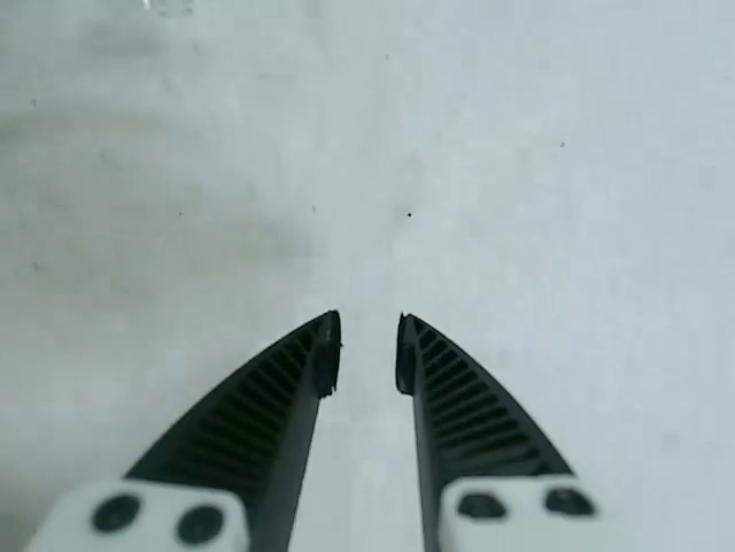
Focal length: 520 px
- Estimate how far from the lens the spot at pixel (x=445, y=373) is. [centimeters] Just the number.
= 11.2
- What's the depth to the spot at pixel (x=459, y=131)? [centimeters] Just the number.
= 17.4
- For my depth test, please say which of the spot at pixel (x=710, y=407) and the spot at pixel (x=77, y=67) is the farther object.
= spot at pixel (x=710, y=407)
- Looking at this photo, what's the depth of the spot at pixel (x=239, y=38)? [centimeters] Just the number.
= 16.2
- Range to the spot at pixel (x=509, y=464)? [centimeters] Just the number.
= 8.8
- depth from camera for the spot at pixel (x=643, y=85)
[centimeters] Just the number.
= 18.5
